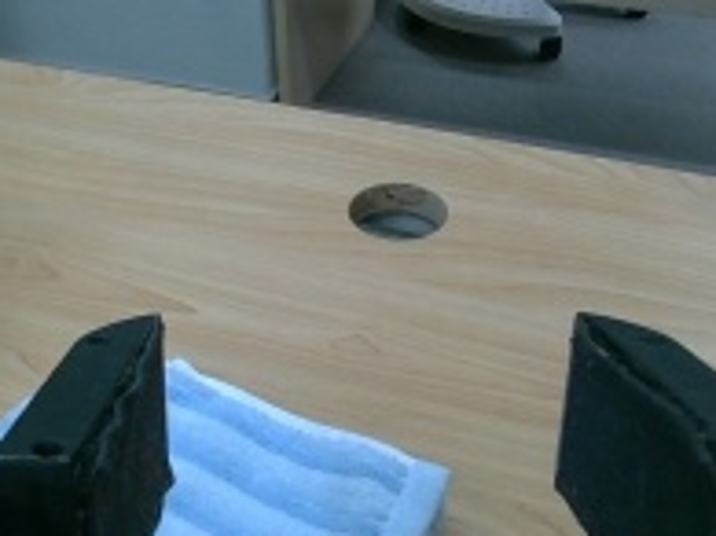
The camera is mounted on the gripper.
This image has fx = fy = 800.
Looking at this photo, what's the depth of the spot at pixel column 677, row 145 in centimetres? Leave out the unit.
159.2

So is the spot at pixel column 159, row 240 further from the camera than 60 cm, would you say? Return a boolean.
False

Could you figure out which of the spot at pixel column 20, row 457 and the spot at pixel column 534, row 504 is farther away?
spot at pixel column 534, row 504

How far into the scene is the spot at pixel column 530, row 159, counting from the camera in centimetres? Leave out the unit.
44.7

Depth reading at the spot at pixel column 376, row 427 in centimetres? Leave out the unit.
29.8

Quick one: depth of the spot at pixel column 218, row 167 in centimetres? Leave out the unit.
43.8

